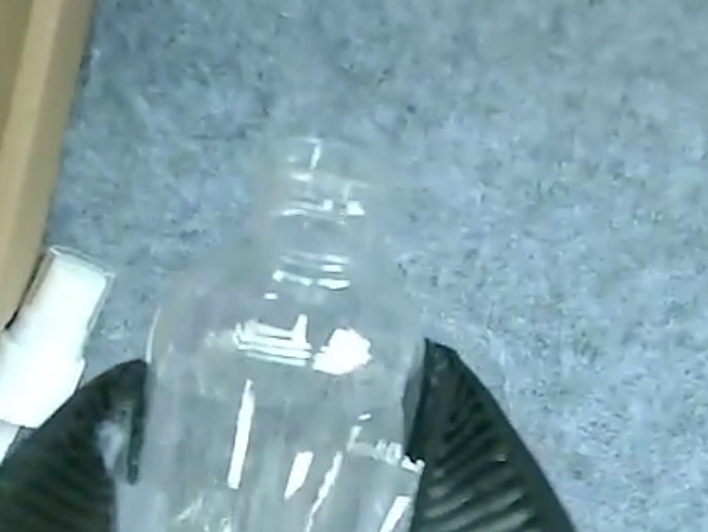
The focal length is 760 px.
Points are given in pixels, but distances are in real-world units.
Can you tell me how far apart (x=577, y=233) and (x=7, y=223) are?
0.142 m

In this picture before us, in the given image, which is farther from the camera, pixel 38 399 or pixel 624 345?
pixel 624 345

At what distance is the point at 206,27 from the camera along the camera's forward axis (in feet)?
0.606

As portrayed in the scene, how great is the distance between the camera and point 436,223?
202 millimetres

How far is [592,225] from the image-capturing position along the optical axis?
0.209m

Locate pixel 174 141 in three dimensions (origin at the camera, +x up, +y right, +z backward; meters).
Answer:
(0.031, -0.045, -0.188)

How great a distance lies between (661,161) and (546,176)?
31 mm

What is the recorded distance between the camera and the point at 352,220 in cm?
19.1

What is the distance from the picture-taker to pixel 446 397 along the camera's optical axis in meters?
0.116

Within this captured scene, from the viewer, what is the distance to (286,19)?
0.187 meters

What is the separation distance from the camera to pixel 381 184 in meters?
0.197

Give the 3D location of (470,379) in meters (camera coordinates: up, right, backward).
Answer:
(-0.017, 0.018, -0.120)

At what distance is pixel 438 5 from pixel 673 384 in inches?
4.81

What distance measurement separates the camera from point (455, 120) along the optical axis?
0.650ft

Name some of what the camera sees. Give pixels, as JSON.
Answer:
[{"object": "clear bottle", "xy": [283, 389]}]

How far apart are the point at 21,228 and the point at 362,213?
8.2cm

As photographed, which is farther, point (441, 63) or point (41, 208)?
point (441, 63)

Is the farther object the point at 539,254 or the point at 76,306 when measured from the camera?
the point at 539,254
